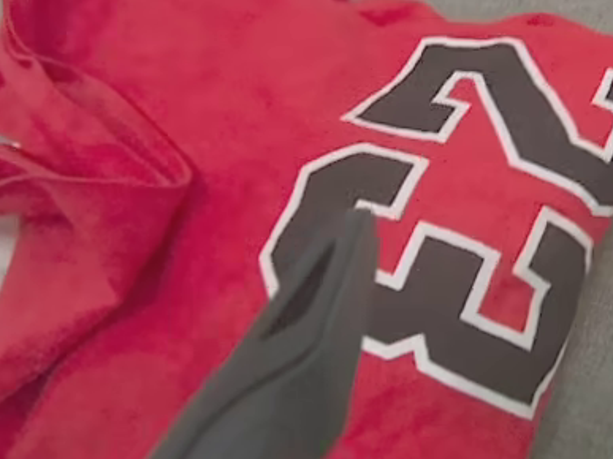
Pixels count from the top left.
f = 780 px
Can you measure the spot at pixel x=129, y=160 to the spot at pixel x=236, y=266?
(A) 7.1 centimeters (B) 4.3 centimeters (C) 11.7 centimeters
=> (B)
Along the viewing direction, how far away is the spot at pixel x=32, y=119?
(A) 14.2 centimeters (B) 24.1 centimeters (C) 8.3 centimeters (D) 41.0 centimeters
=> (B)
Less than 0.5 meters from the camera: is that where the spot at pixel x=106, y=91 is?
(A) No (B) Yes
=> (B)
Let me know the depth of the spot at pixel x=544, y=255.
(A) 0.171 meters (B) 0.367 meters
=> (A)
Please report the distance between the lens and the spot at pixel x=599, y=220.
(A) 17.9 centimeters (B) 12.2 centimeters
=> (A)
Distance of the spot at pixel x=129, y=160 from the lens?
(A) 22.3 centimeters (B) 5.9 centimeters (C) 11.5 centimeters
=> (A)
